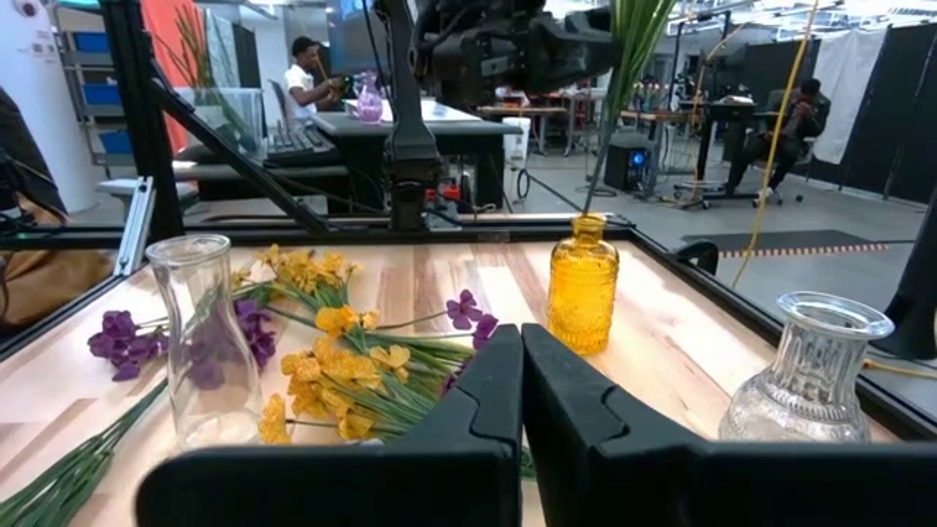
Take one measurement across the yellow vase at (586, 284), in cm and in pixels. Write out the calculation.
Actual span ≈ 6.1 cm
Edge pixels: (551, 282), (615, 286)
Span in the image = sqrt((615 - 551)^2 + (286 - 282)^2) = 64 px
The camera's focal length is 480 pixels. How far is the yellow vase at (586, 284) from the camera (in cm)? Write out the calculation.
Depth = focal length * actual span / span in the image = 480 * 6.1 / 64 = 45.8 cm
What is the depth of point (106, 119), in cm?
367.5
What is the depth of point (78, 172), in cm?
350.7
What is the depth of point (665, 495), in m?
0.041
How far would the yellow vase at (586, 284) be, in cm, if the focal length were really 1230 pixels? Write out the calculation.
Depth = focal length * actual span / span in the image = 1230 * 6.1 / 64 = 117.2 cm
